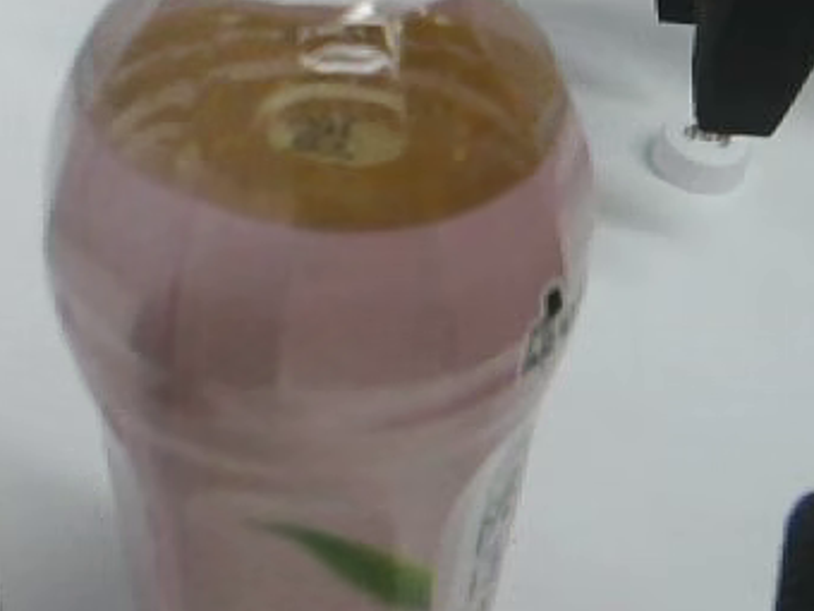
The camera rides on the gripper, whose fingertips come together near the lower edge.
the bottle at (314,396) in-plane end effector correction (cm; use signs: + is right and up): [-0.7, 1.9]
